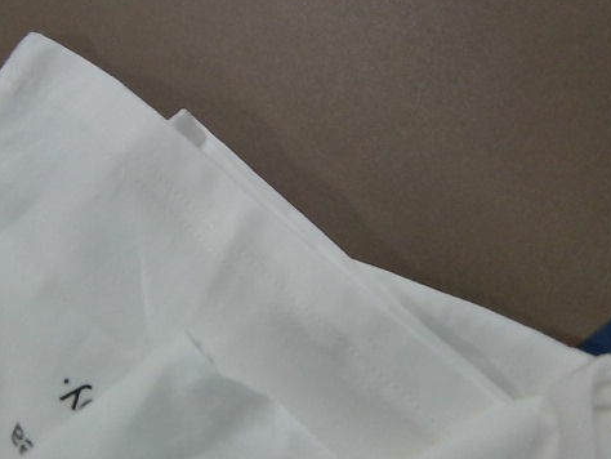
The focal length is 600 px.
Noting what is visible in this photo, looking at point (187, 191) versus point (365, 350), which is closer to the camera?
point (365, 350)

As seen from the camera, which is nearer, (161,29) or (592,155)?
(592,155)

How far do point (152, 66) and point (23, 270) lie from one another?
91 mm

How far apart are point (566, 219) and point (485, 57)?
6.0 centimetres

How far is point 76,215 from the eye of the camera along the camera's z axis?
0.723 feet

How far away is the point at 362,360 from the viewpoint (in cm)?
19.0

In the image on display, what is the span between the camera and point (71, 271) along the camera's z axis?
0.217 meters

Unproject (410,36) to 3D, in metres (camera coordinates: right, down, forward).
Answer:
(0.037, -0.067, 0.206)

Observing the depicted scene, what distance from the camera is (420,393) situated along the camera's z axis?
185mm

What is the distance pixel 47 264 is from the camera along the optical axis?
0.220m

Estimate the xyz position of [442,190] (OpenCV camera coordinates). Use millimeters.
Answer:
(45, -13, 196)

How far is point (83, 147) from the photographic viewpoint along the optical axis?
224 millimetres

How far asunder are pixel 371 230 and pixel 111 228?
3.72 inches

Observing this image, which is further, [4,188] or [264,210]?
[4,188]

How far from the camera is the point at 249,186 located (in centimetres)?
20.7

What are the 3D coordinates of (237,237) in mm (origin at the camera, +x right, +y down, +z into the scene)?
(-23, 3, 205)

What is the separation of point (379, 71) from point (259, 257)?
3.02 inches

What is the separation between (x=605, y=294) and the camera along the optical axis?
0.596 ft

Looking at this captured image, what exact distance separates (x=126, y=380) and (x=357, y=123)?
0.379 feet

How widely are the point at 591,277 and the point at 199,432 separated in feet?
0.425

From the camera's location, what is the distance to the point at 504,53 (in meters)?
0.198
